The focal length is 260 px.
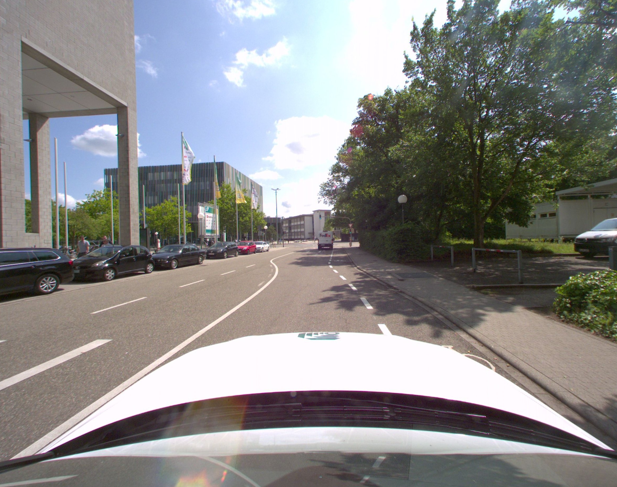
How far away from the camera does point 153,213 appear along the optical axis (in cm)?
4947

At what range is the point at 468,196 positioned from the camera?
14.1 metres

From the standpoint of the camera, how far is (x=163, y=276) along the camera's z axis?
11975 millimetres

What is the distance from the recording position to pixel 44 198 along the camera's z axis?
15.3m

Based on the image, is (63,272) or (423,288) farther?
(63,272)

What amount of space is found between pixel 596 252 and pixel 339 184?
28.3 m

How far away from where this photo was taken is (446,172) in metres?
13.0

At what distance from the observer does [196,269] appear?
1443 centimetres

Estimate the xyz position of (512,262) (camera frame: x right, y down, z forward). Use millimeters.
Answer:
(9204, 827, 11298)

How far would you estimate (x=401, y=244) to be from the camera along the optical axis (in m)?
13.9

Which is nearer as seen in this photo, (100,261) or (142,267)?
(100,261)

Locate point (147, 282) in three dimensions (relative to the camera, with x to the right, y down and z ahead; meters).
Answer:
(-6.10, 1.47, 9.98)

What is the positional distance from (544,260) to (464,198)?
4.73 meters

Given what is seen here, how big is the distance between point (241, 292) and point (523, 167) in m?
17.6

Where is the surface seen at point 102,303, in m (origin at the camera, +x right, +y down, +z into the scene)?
(-5.22, 1.49, 6.71)

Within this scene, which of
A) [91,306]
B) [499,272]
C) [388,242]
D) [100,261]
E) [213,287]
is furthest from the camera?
[388,242]

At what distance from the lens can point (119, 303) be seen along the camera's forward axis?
6.48 metres

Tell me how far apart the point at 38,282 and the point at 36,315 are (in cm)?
341

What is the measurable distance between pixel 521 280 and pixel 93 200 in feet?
221

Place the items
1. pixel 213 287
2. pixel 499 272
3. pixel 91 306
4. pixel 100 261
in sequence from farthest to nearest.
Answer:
pixel 100 261, pixel 499 272, pixel 213 287, pixel 91 306

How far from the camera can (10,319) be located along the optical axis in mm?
5554

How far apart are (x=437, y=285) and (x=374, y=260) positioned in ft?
28.9

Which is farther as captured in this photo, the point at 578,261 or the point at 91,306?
the point at 578,261
